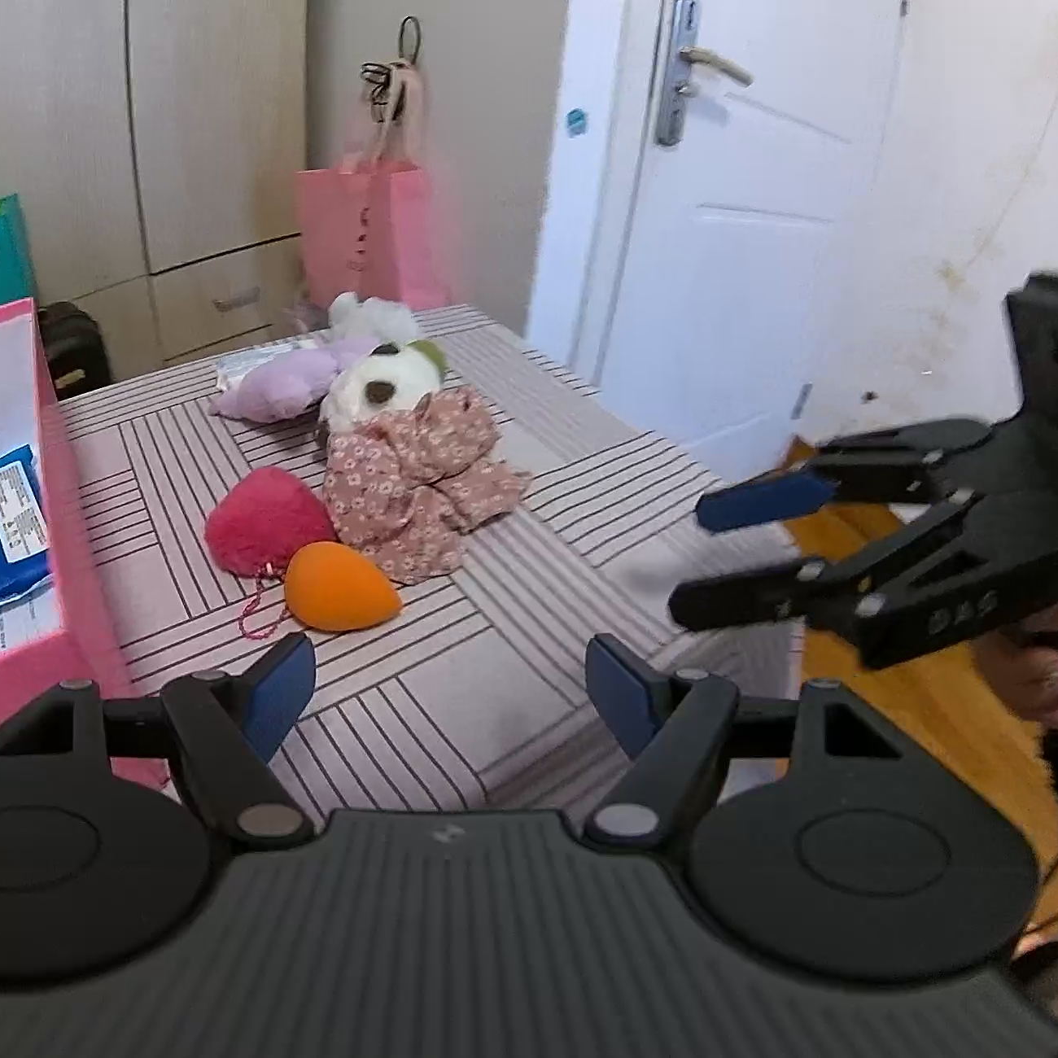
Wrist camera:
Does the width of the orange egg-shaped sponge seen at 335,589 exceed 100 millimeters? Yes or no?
no
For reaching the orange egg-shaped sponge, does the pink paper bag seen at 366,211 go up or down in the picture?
down
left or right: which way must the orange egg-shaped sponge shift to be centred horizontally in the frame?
right
